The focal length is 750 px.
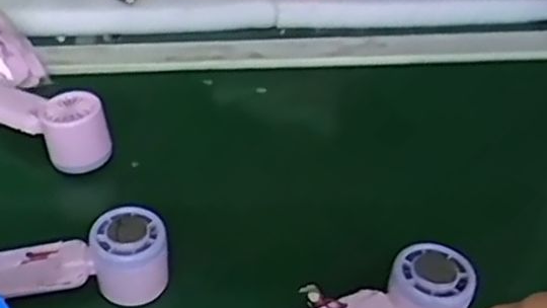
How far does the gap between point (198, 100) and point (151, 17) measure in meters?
0.105

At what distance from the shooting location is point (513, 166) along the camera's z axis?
96.5 centimetres

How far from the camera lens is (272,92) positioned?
85.5 cm

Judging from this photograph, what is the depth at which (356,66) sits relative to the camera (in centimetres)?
82.5

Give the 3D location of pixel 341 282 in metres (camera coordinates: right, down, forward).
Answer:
(0.090, 0.169, 0.996)

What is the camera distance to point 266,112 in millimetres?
871

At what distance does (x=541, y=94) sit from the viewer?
2.928 ft

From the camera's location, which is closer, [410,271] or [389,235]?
[410,271]

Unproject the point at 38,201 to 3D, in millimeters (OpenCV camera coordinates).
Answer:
(-213, 42, 667)

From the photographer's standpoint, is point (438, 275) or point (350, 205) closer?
point (438, 275)

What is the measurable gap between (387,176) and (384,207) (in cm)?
4.0

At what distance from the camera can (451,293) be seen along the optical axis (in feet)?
1.714

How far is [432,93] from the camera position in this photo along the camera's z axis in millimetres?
870

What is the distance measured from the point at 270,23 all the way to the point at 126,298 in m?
0.420

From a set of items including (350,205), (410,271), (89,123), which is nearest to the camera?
(410,271)

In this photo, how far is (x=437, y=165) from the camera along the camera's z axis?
95.0cm

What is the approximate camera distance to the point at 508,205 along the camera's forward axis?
3.253ft

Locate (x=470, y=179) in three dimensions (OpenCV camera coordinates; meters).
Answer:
(0.242, 0.033, 0.956)

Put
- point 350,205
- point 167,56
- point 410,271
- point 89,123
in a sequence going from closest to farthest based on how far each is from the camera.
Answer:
point 410,271 < point 89,123 < point 167,56 < point 350,205

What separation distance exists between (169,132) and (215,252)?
7.15 inches

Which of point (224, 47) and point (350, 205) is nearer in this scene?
point (224, 47)

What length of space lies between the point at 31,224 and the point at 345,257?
456mm

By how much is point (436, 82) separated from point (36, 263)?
490 mm
